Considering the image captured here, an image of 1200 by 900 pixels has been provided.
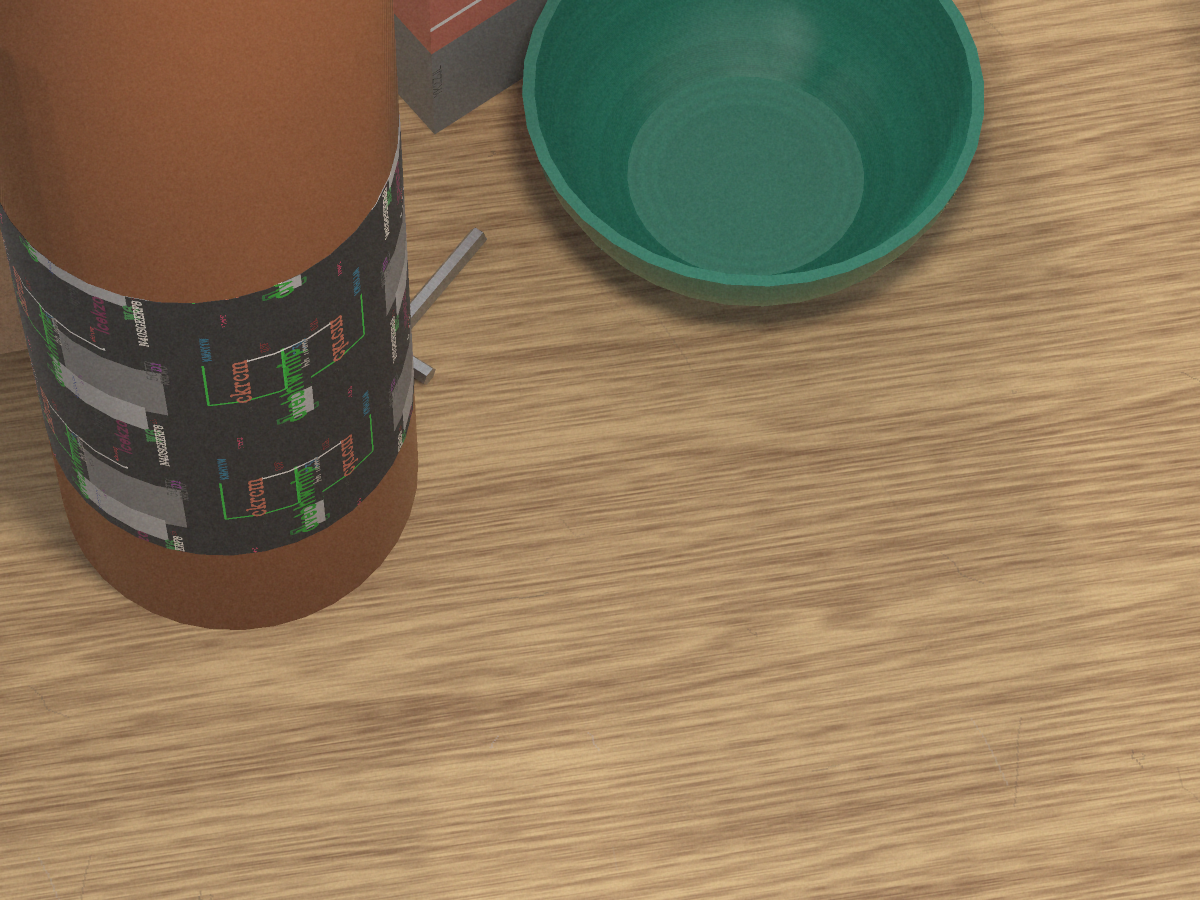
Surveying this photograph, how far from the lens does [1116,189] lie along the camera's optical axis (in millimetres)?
1010

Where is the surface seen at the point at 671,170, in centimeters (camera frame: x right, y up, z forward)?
(1.8, 7.2, 100.6)

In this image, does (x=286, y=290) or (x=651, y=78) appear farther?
(x=651, y=78)

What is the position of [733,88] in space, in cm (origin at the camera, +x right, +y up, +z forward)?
(3.5, 9.4, 101.8)

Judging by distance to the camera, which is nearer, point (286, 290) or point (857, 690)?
point (286, 290)

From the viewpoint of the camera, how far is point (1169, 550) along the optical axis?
0.961 meters

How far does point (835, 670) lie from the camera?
3.096ft

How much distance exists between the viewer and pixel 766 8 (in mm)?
1014

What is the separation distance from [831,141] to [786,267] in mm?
40

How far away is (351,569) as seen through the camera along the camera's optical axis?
942mm

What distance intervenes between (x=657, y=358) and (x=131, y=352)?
191mm

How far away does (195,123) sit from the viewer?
75.2 cm

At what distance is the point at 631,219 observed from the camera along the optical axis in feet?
3.265

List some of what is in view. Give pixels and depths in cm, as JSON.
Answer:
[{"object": "bowl", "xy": [753, 135], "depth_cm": 101.2}]

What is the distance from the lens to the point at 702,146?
3.313ft

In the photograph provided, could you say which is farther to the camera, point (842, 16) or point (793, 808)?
point (842, 16)

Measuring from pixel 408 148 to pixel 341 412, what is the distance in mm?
155

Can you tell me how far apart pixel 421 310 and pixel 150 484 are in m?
0.123
